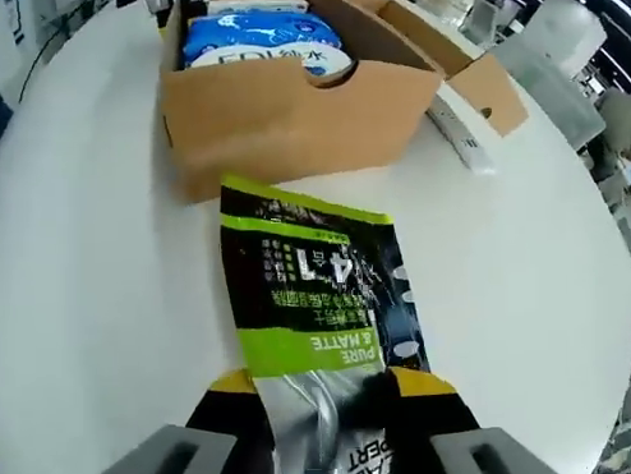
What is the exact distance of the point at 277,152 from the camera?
0.15 meters

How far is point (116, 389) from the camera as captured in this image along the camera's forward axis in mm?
99

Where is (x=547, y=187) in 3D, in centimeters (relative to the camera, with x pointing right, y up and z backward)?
(33.3, 7.6, -27.7)

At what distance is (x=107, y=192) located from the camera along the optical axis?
0.476 feet

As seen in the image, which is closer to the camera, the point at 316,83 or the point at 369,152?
the point at 316,83

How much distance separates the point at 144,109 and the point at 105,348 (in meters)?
0.20

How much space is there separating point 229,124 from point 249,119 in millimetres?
10

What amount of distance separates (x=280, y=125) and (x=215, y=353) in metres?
0.12

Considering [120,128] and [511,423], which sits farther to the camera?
[120,128]

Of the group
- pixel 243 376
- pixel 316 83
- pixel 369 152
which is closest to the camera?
pixel 243 376

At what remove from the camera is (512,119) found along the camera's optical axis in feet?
0.65

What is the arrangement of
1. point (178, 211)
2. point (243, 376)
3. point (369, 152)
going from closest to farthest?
point (243, 376), point (178, 211), point (369, 152)

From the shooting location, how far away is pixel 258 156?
0.15 meters

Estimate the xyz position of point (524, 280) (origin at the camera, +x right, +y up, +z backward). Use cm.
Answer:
(18.8, -3.7, -18.7)

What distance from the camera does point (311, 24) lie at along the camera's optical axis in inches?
7.72

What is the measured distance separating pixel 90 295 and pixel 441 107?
0.38 metres

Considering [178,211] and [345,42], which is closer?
[178,211]

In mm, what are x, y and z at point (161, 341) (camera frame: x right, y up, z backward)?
(-81, -54, -118)

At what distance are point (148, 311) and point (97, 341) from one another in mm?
41

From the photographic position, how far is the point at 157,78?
0.21 meters

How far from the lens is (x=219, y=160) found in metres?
0.14

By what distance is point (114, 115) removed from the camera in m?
0.18

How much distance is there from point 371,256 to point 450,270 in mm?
67
